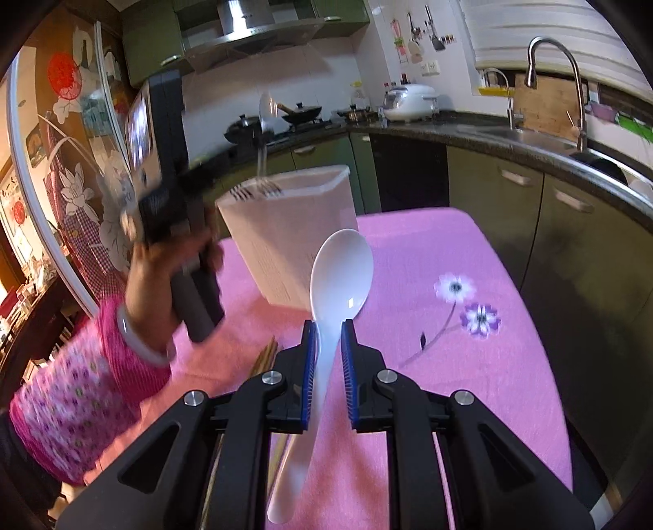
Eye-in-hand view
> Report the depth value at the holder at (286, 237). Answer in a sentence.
The range from the camera to the holder at (286, 237) is 9.4 in.
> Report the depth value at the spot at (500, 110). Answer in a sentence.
The range from the camera to the spot at (500, 110) is 33.4 in.
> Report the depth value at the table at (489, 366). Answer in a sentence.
The range from the camera to the table at (489, 366) is 7.5 in.
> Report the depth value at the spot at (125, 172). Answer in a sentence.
The range from the camera to the spot at (125, 172) is 37.2 in.
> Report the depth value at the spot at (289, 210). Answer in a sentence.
The range from the camera to the spot at (289, 210) is 8.4 in.
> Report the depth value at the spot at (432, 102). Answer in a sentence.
The range from the camera to the spot at (432, 102) is 41.9 in.
